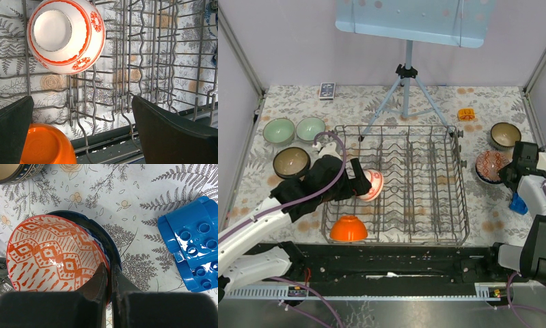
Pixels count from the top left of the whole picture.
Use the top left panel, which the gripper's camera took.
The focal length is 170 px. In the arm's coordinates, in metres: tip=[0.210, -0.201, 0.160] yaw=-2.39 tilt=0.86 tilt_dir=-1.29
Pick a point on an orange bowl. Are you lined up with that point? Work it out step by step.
Orange bowl: pixel (46, 149)
Where the gripper would land, going straight down: (41, 76)
Offset right in the picture ≈ -0.019 m, ignoring height (the point only appears right of the landing spot because of the viewpoint)
Offset up in the picture ≈ -0.076 m
Picture right, in the arm's axes = (cos(yaw), sin(yaw)) = (cos(-2.39), sin(-2.39)) = (-0.731, -0.683)
Picture up, in the arm's axes = (-sin(yaw), cos(yaw)) = (0.683, -0.731)
Move = offset right × picture right + offset up × picture up = -0.019 × (-0.731, -0.683) + (-0.076) × (0.683, -0.731) = (-0.038, 0.069) m
Target = tip + move = (0.210, -0.201) + (-0.038, 0.069) = (0.172, -0.132) m
Distance to move = √((-0.038)² + 0.069²) = 0.079 m
Lined up (within 0.02 m)? 0.079 ≥ 0.02, so no
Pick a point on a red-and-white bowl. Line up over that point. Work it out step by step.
Red-and-white bowl: pixel (65, 32)
Where the gripper would land, going straight down: (41, 76)
Offset right in the picture ≈ 0.005 m
Offset up in the picture ≈ 0.061 m
Picture right, in the arm's axes = (cos(yaw), sin(yaw)) = (cos(-2.39), sin(-2.39)) = (-0.731, -0.683)
Picture up, in the arm's axes = (-sin(yaw), cos(yaw)) = (0.683, -0.731)
Move = offset right × picture right + offset up × picture up = 0.005 × (-0.731, -0.683) + 0.061 × (0.683, -0.731) = (0.038, -0.048) m
Target = tip + move = (0.210, -0.201) + (0.038, -0.048) = (0.248, -0.249) m
Distance to move = √(0.038² + (-0.048)²) = 0.061 m
Lined up before the move (within 0.02 m)? 0.061 ≥ 0.02, so no
